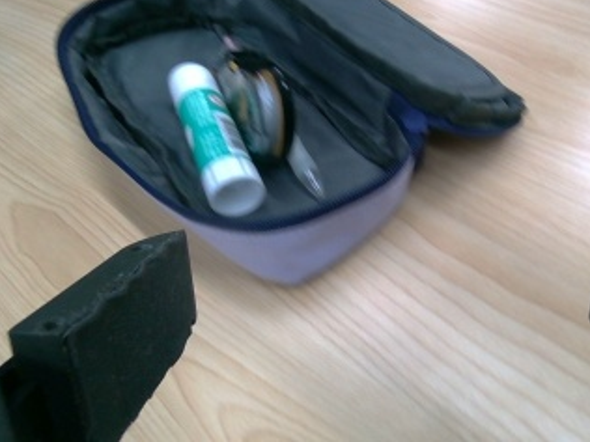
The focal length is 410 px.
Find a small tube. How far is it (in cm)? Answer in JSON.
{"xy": [234, 185], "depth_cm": 18.4}
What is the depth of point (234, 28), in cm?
27.7
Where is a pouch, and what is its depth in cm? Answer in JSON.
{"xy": [383, 82], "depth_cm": 22.1}
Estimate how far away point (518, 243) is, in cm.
19.4
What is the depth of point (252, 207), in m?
0.196
